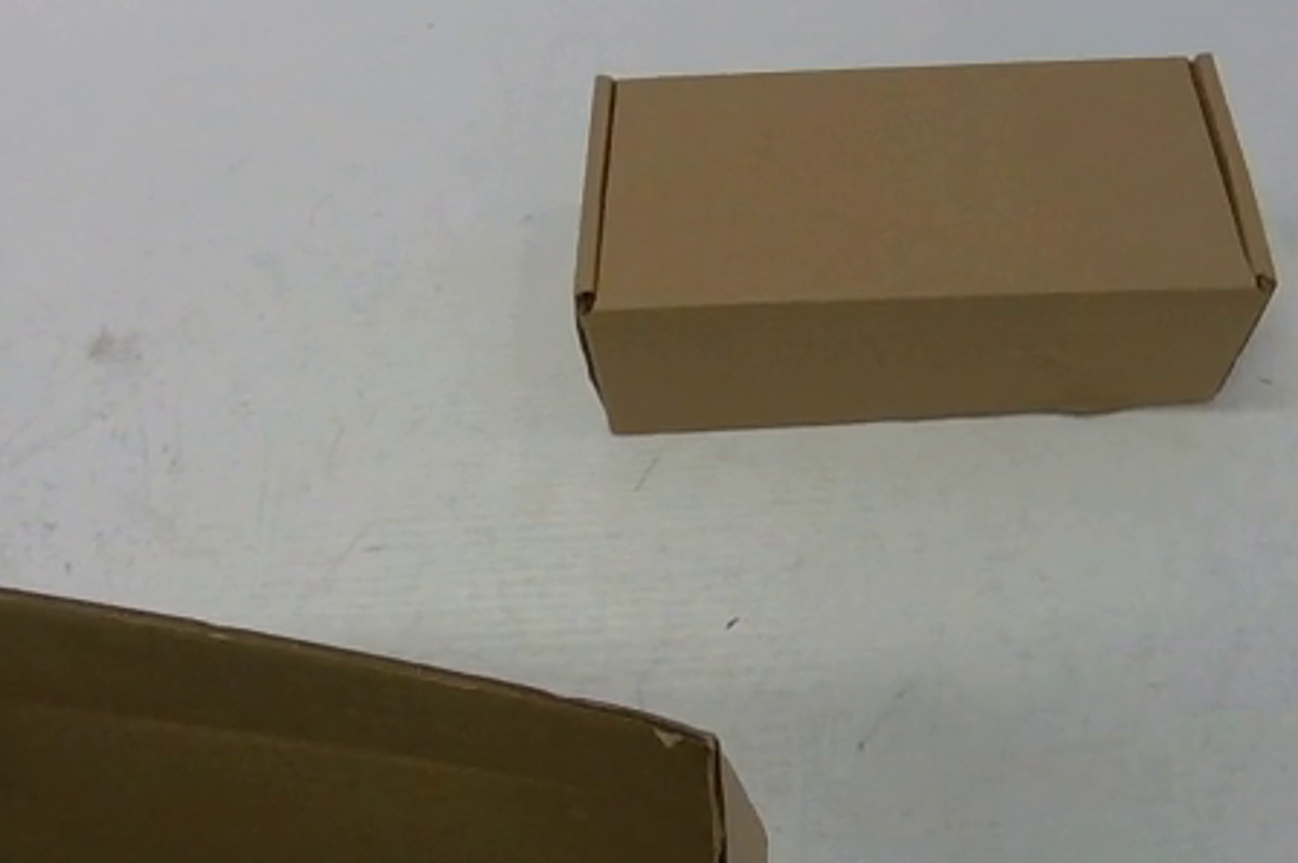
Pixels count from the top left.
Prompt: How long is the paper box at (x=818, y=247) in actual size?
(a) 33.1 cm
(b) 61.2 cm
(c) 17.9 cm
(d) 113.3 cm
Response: (c) 17.9 cm

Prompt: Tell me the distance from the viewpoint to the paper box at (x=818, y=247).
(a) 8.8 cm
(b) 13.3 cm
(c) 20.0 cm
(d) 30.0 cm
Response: (d) 30.0 cm

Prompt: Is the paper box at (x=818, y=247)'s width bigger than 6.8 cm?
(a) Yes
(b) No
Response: (a) Yes

